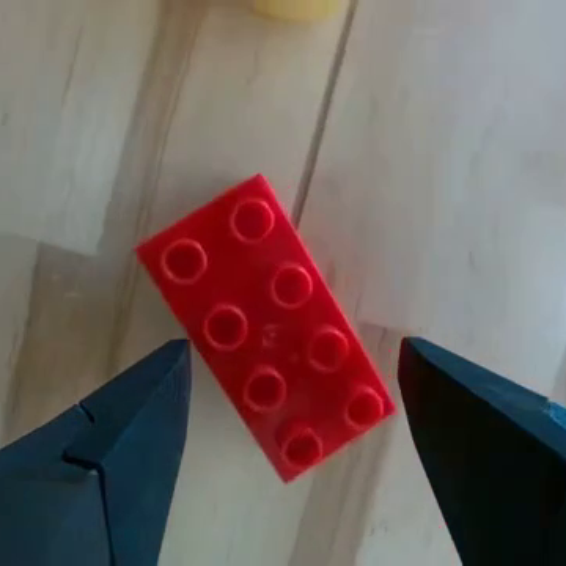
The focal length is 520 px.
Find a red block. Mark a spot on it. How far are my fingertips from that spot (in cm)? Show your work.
Where the fingertips would meet: at (309, 368), depth ~ 10.9 cm
Red block: at (271, 327), depth ~ 11.0 cm
Forward = object depth - fingertip depth = 11.0 - 10.9 = 0.1 cm
Right of the fingertips ~ -0.8 cm
Down from the fingertips ~ -0.8 cm
Distance = sqrt(forward**2 + right**2 + down**2) = sqrt(0.1**2 + (-0.8)**2 + (-0.8)**2) = 1.1 cm
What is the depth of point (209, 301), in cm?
10.8
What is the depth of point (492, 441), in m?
0.077
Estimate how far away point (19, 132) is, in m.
0.117
